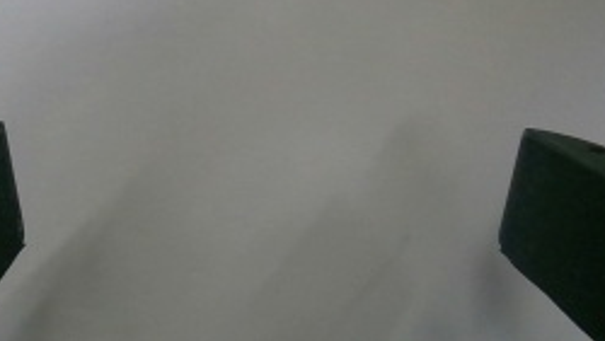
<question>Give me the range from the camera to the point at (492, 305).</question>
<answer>Approx. 4.7 in.</answer>
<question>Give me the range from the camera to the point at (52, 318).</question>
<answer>Approx. 4.1 in.</answer>
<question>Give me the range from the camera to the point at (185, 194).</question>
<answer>Approx. 4.7 in.</answer>
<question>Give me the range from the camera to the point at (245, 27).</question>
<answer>Approx. 5.5 in.</answer>
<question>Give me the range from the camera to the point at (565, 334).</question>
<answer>Approx. 4.7 in.</answer>
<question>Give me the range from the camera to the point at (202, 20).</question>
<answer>Approx. 5.4 in.</answer>
